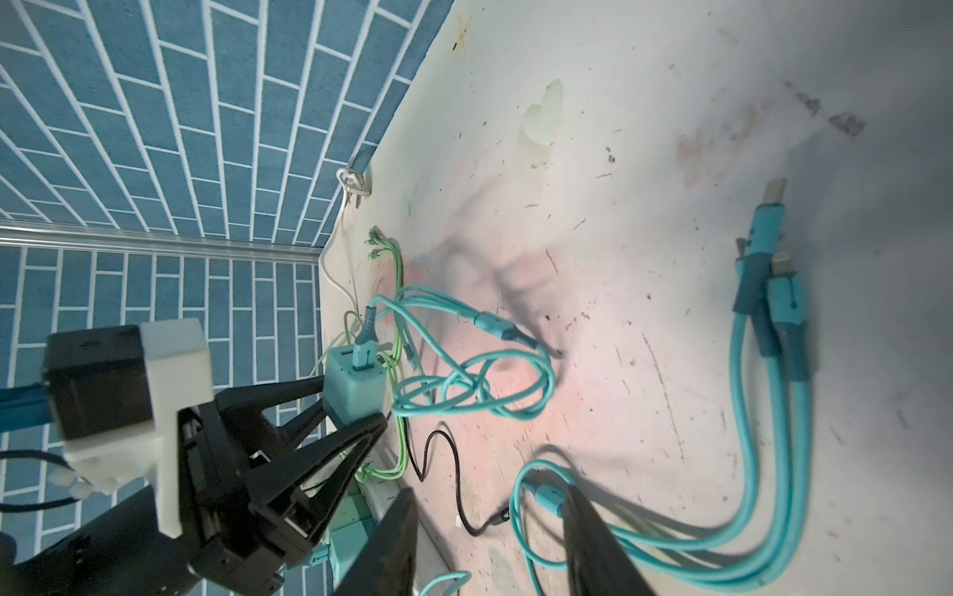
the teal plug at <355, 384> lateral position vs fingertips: left: 77 millimetres
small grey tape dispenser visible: no
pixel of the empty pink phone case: not visible
